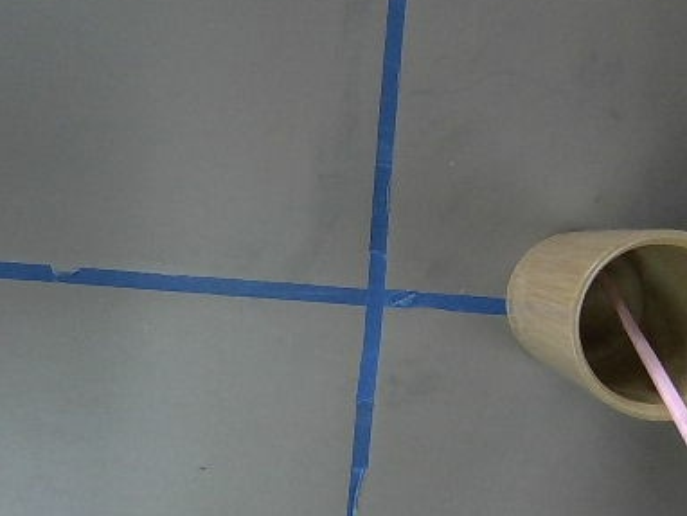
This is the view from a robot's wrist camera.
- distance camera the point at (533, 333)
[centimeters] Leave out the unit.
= 43.2
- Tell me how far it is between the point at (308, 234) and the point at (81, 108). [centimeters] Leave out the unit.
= 14.9
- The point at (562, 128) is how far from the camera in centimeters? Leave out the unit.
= 48.5
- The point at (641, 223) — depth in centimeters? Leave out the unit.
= 48.8
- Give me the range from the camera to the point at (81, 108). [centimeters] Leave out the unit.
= 48.0
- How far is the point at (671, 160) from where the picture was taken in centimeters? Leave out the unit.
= 48.6
